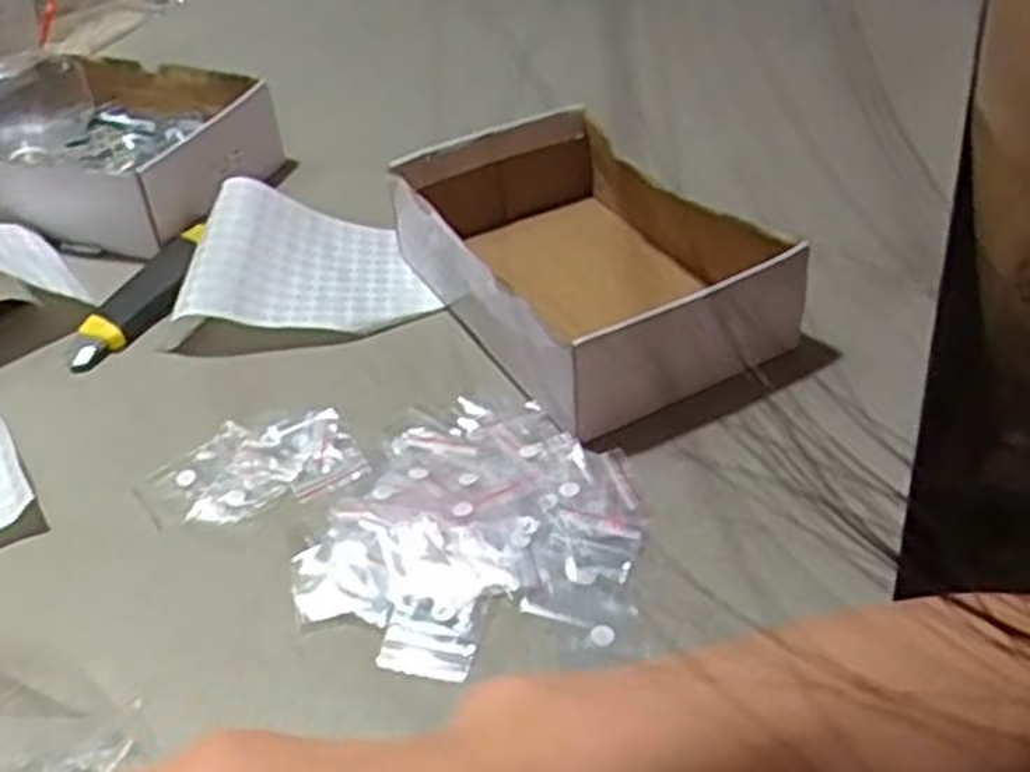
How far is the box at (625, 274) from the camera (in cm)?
60.0
